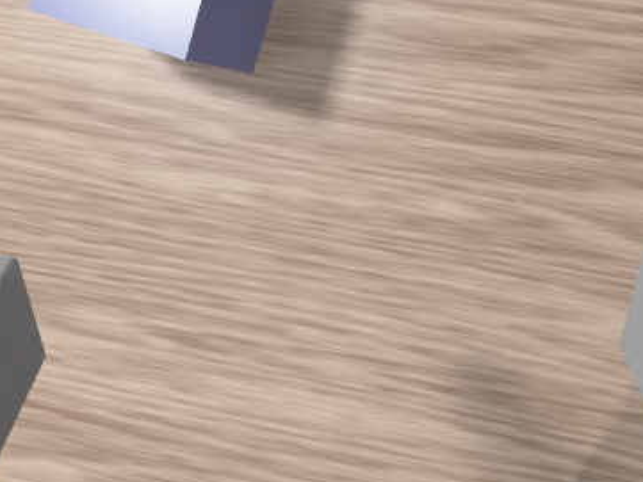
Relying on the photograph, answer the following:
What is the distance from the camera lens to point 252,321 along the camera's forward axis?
250mm

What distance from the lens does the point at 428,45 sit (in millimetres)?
223

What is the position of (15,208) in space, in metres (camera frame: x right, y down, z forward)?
(-0.108, -0.012, 0.260)

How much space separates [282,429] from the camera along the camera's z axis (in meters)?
0.255

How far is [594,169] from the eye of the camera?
0.220m

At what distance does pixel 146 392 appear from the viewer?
0.262m

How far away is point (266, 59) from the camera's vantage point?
0.234 m

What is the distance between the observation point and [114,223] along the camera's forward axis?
0.832ft

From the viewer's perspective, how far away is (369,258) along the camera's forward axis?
0.783 feet

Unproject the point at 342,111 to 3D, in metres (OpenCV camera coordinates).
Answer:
(0.007, -0.042, 0.232)

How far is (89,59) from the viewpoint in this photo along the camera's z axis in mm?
245
